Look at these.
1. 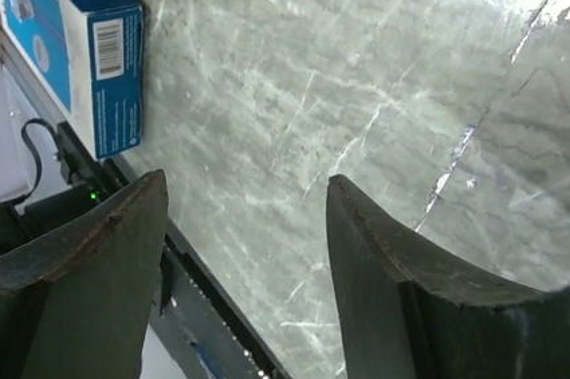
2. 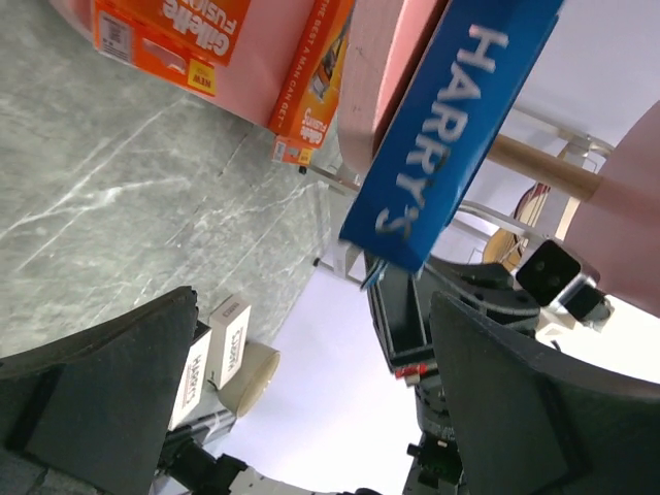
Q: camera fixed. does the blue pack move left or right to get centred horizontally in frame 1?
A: right
